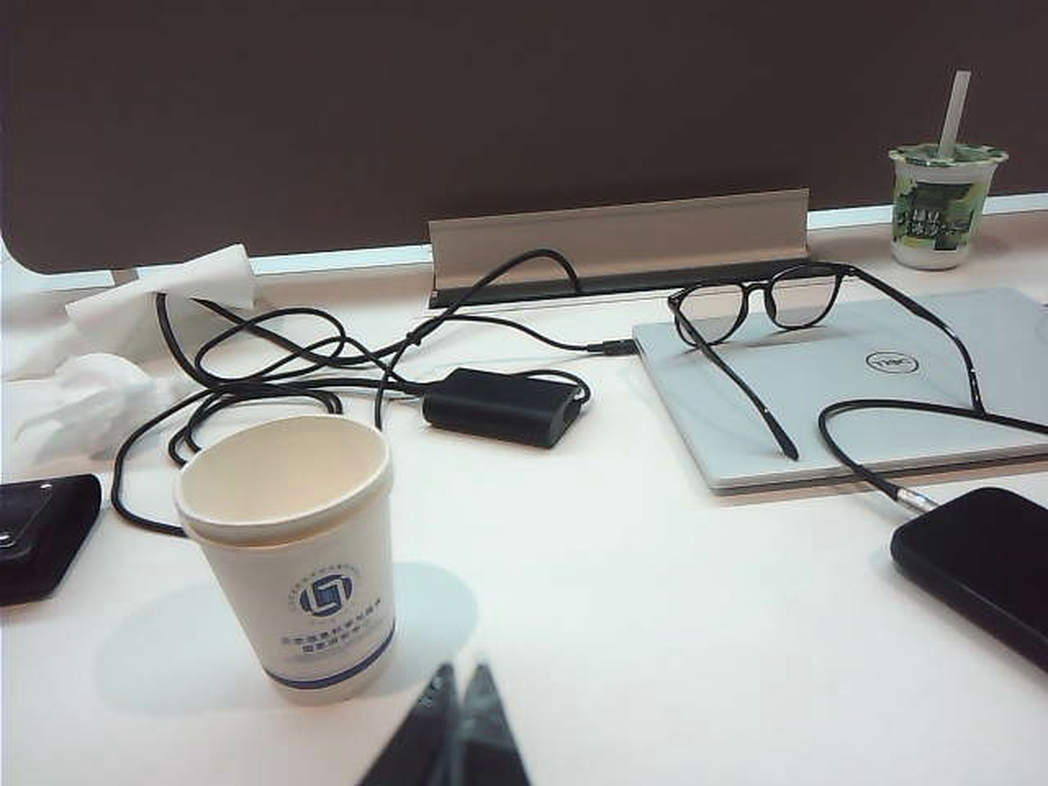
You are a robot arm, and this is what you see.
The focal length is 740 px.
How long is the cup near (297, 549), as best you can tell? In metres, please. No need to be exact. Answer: Best guess, 0.10 metres.
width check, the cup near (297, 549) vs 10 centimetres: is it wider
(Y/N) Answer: N
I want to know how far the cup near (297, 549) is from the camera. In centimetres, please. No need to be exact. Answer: About 25 centimetres from the camera.
